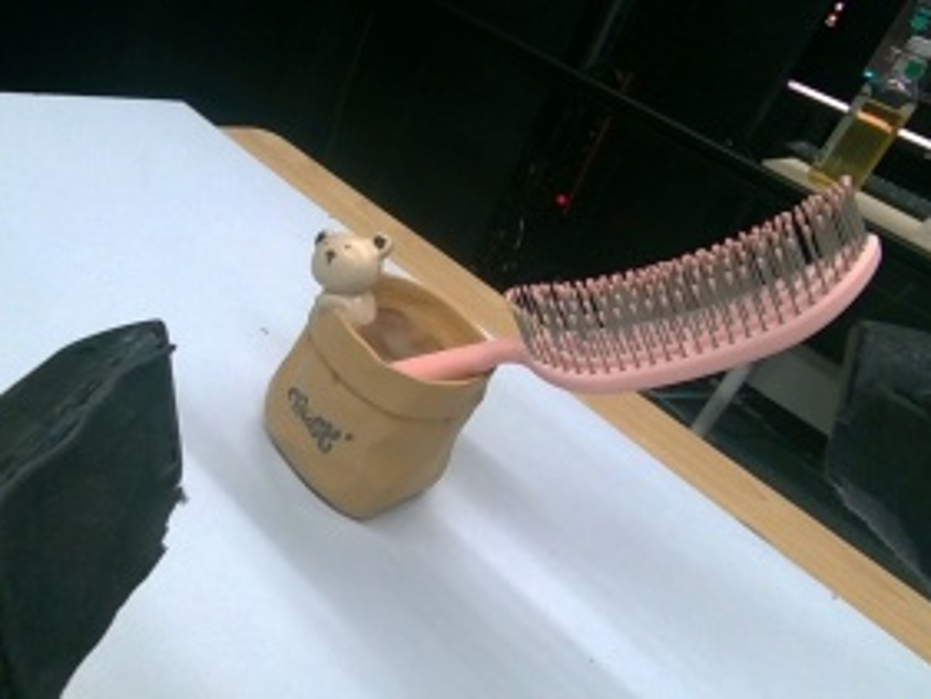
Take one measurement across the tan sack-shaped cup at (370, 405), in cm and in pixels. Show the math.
True size ≈ 10.3 cm
Edge pixels: (337, 509), (412, 279)
Size in pixels = √((412 - 337)² + (509 - 279)²) = 242 px
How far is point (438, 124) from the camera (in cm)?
151.1
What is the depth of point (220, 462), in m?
0.297
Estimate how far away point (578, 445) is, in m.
0.404
